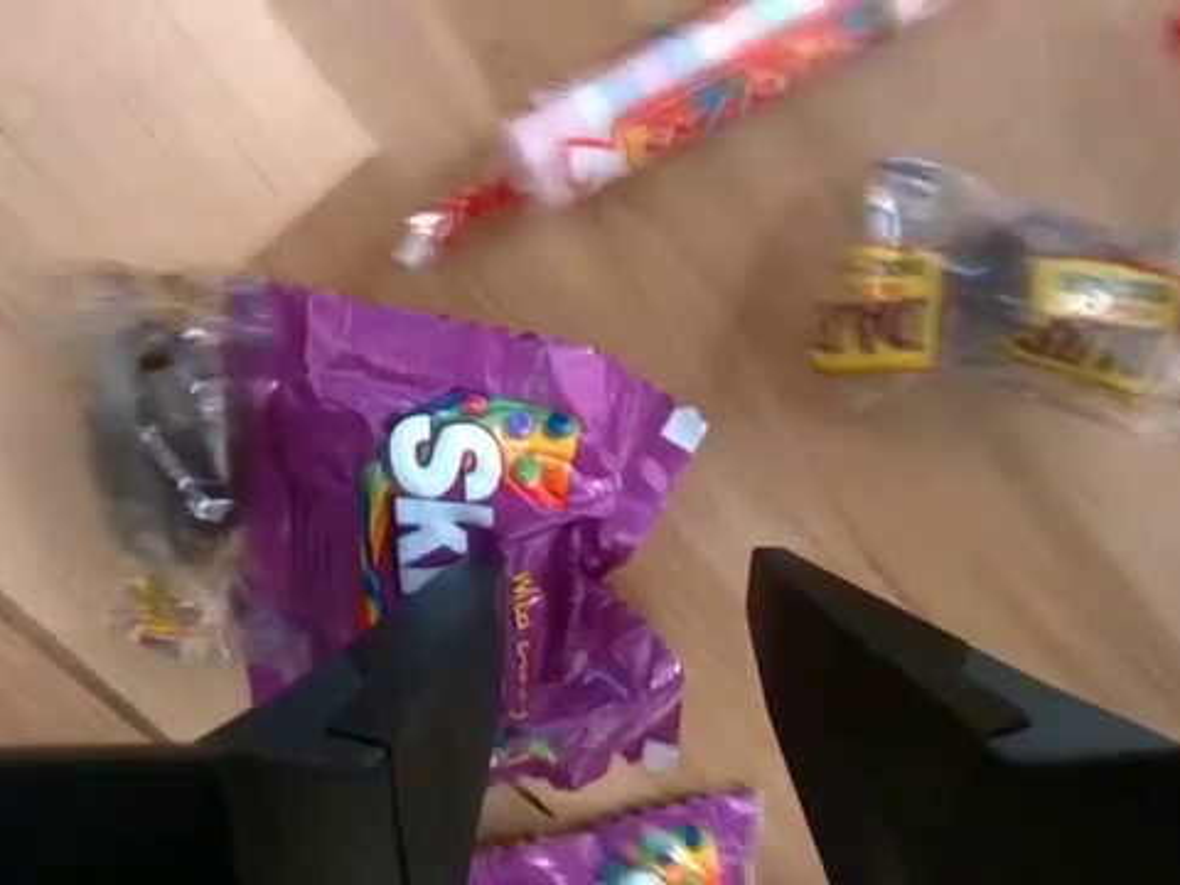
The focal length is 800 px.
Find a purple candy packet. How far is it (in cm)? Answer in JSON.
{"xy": [446, 438], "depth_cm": 10.0}
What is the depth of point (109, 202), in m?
0.105
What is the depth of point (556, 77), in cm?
10.3
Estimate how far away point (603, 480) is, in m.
0.107
